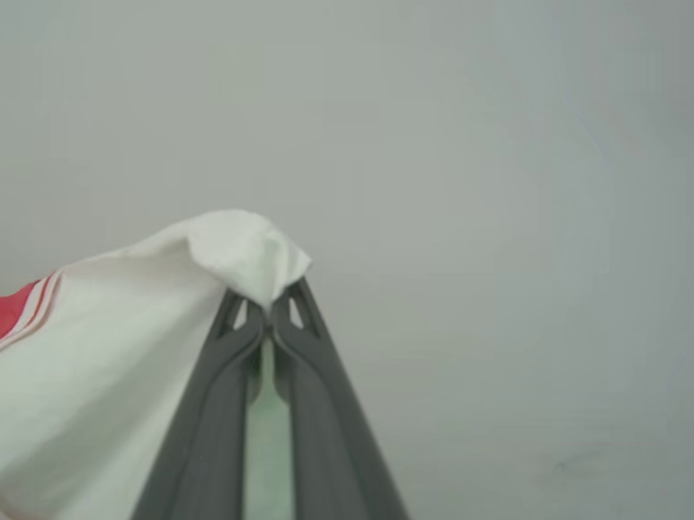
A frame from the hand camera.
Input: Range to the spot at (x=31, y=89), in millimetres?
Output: Roughly 327 mm.
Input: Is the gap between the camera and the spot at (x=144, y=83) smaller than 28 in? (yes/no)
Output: Yes.
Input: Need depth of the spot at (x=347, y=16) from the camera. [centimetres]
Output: Roughly 34.7 cm.
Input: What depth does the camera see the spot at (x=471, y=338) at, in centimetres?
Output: Roughly 45.0 cm.
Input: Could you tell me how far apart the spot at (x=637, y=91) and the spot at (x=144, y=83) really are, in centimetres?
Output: Roughly 41.4 cm.
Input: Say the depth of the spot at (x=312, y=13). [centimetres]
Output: Roughly 34.2 cm.
